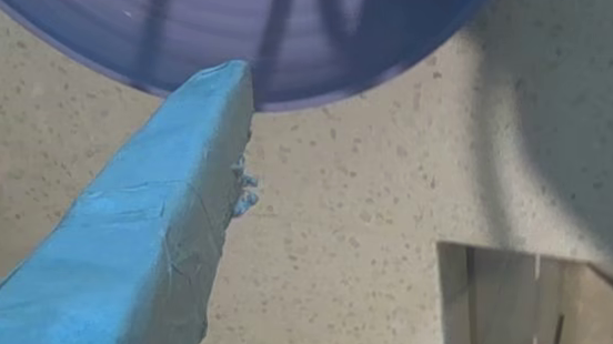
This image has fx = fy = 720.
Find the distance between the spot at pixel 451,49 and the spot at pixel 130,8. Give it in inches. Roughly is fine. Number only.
4

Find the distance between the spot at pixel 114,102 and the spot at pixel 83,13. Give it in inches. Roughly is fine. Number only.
2

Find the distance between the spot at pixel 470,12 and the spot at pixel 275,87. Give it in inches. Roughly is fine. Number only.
3

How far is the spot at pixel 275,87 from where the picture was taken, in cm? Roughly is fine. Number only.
22

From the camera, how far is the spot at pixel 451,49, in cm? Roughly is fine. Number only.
21

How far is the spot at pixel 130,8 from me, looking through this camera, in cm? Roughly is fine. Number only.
24

